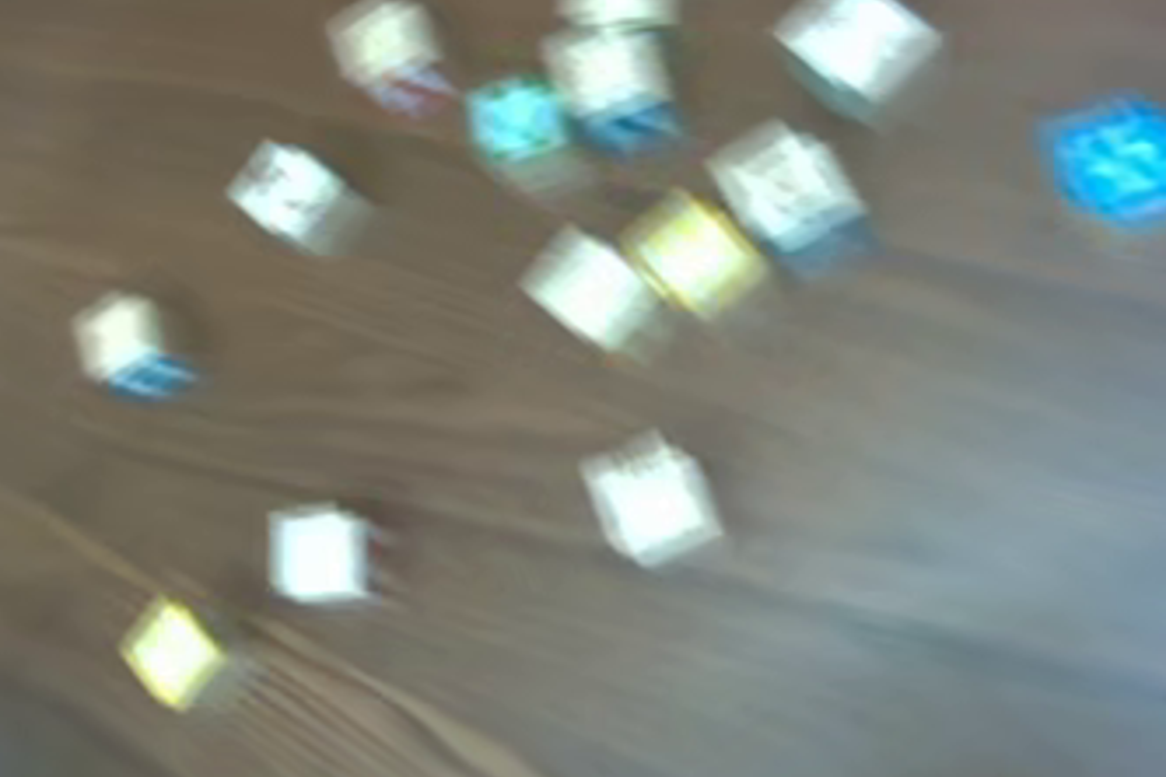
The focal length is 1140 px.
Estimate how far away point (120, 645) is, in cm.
48.8
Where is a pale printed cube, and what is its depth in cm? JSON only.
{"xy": [646, 477], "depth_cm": 37.3}
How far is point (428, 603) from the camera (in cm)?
43.1
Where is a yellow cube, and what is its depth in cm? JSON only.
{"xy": [691, 250], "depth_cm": 38.2}
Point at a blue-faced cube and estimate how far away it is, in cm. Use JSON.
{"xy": [1129, 159], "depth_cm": 33.2}
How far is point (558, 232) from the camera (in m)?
0.44
